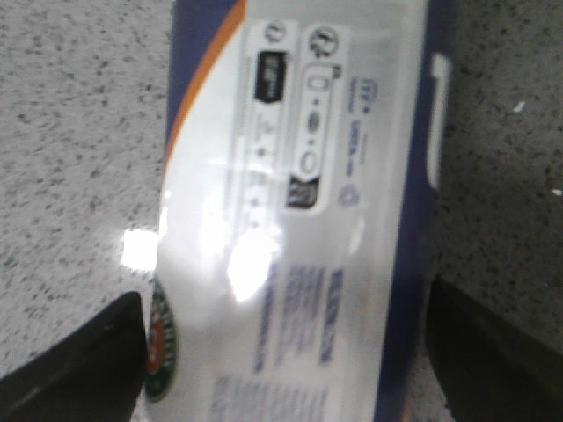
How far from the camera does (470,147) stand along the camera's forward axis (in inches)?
5.90

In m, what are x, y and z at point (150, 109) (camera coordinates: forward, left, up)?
(0.165, 0.049, 0.035)

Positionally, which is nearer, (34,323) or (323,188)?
(323,188)

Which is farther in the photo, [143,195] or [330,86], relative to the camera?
[143,195]

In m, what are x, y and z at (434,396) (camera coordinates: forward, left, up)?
(0.157, -0.056, -0.071)

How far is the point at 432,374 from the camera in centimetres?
15.7

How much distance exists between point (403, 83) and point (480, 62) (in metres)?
0.080

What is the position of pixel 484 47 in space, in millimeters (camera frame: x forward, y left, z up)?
(147, -69, 52)

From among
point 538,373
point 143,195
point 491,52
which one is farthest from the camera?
point 143,195

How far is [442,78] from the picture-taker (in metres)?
0.090

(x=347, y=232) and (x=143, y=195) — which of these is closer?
(x=347, y=232)

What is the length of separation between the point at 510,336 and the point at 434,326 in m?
0.028

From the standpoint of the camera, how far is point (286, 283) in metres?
0.087

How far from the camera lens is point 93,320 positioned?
97mm

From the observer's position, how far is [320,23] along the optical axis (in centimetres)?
8.3

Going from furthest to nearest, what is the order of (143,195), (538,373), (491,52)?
1. (143,195)
2. (491,52)
3. (538,373)

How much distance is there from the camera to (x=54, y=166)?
0.173 metres

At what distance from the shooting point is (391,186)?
8.7cm

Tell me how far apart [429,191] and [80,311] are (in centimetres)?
14.7

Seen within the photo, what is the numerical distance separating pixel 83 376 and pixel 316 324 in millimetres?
46

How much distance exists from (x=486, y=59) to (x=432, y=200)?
0.265ft

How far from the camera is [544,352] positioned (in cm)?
7.9
